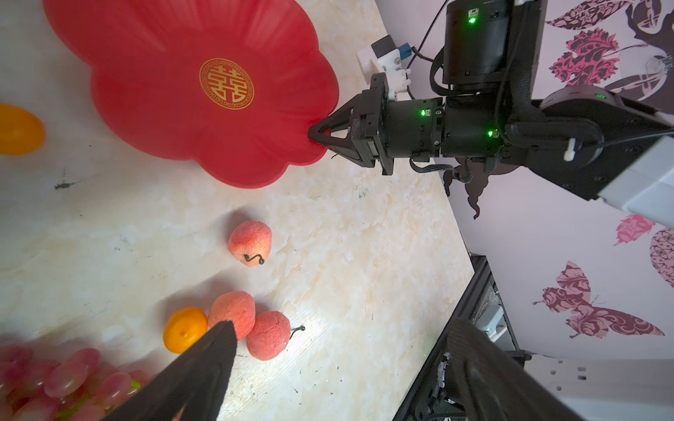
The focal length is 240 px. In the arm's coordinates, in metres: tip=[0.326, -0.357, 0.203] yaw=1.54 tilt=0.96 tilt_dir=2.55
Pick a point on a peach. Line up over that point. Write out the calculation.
Peach: at (249, 244)
Where the gripper would land: (234, 306)
Error right in the picture: about 0.008 m
Error up in the picture: about 0.052 m
Picture right, in the arm's axes = (cos(yaw), sin(yaw)) = (cos(1.54), sin(1.54)) = (0.031, 1.000)
Picture up, in the arm's axes = (-sin(yaw), cos(yaw)) = (-1.000, 0.031)
Move = error right * picture right + error up * picture up = 0.008 * (0.031, 1.000) + 0.052 * (-1.000, 0.031) = (-0.052, 0.010) m
New position = tip + move = (0.326, -0.357) + (-0.052, 0.010) = (0.274, -0.347) m
Length of the move = sqrt((-0.052)^2 + 0.010^2) = 0.053 m
Lined up before the move (within 0.02 m)? 0.053 >= 0.02, so no
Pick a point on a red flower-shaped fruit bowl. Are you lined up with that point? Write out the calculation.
Red flower-shaped fruit bowl: at (214, 81)
Where the gripper would land: (234, 306)
Error right in the picture: about -0.043 m
Error up in the picture: about 0.224 m
Picture right, in the arm's axes = (cos(yaw), sin(yaw)) = (cos(1.54), sin(1.54)) = (0.031, 1.000)
Picture up, in the arm's axes = (-sin(yaw), cos(yaw)) = (-1.000, 0.031)
Move = error right * picture right + error up * picture up = -0.043 * (0.031, 1.000) + 0.224 * (-1.000, 0.031) = (-0.225, -0.036) m
New position = tip + move = (0.326, -0.357) + (-0.225, -0.036) = (0.101, -0.393) m
Length of the move = sqrt((-0.225)^2 + (-0.036)^2) = 0.228 m
Lined up (within 0.02 m)? 0.228 >= 0.02, so no
